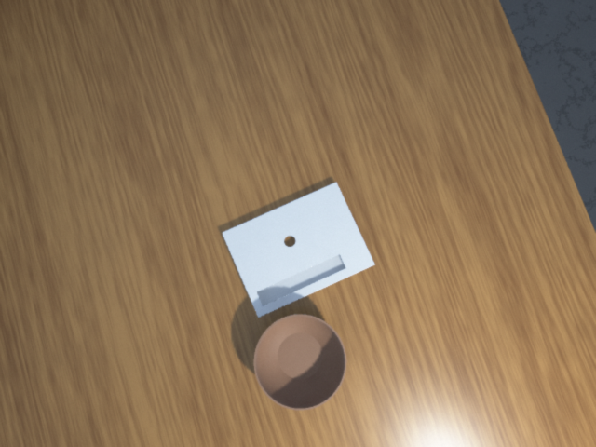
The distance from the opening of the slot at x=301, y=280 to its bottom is 6 mm.
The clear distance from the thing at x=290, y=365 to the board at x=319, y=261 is 17 mm.
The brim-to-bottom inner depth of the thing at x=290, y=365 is 33 mm.
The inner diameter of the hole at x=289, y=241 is 14 mm.
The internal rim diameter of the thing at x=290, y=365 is 94 mm.
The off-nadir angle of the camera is 7°.
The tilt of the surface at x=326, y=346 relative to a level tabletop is 35°.
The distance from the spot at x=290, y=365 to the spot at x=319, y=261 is 122 mm.
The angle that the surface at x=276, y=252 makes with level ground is 0°.
